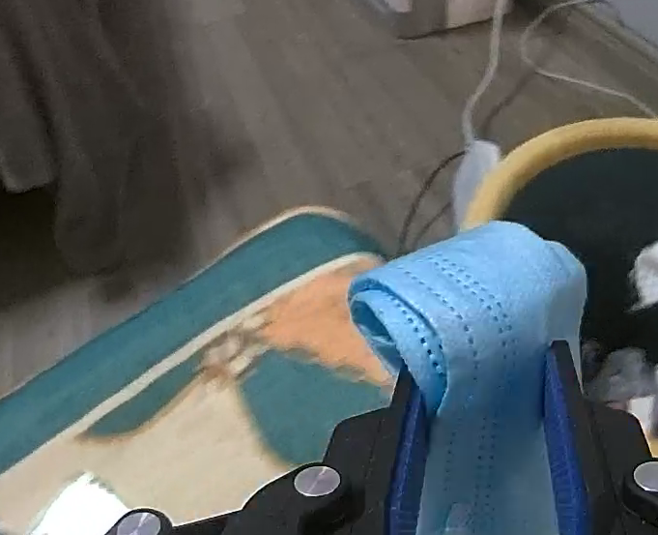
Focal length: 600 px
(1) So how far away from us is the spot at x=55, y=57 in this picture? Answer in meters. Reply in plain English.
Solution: Looking through the camera, the spot at x=55, y=57 is about 0.599 meters away.
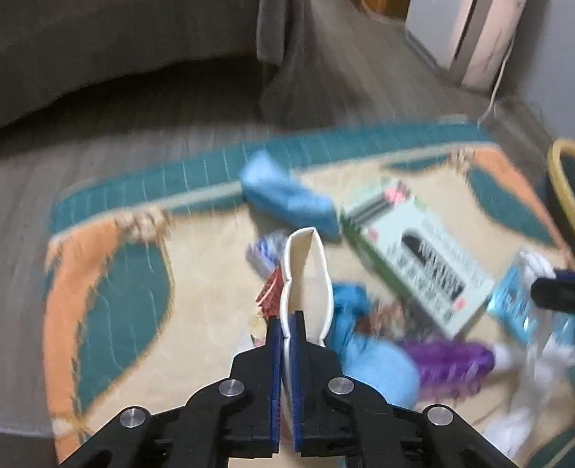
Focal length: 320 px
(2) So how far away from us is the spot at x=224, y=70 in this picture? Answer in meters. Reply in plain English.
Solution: Looking through the camera, the spot at x=224, y=70 is about 0.806 meters away.
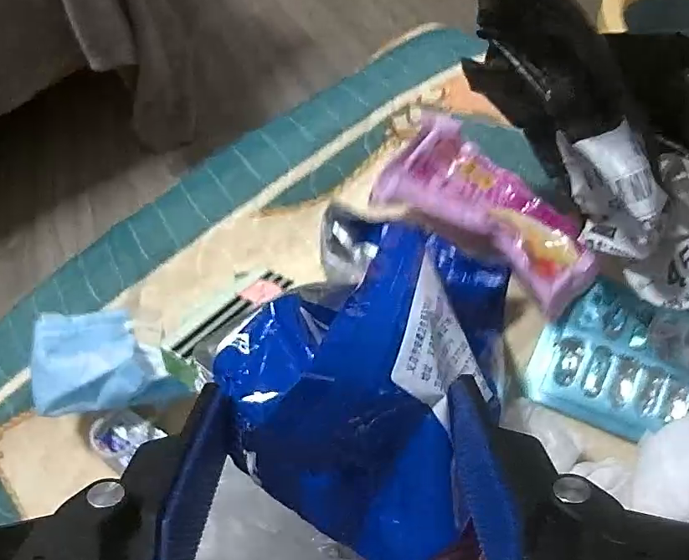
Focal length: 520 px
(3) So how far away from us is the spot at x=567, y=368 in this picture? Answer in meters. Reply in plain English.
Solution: Looking through the camera, the spot at x=567, y=368 is about 0.204 meters away.
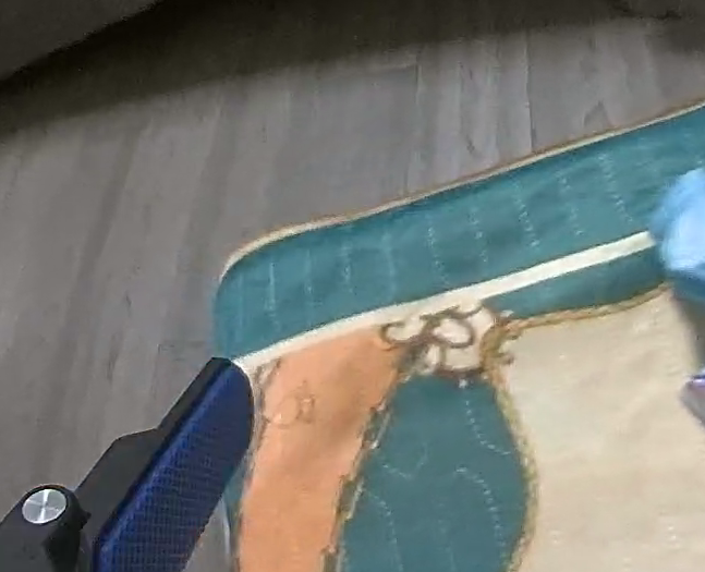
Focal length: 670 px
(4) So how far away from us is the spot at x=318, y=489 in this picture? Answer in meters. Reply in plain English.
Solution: Looking through the camera, the spot at x=318, y=489 is about 0.247 meters away.
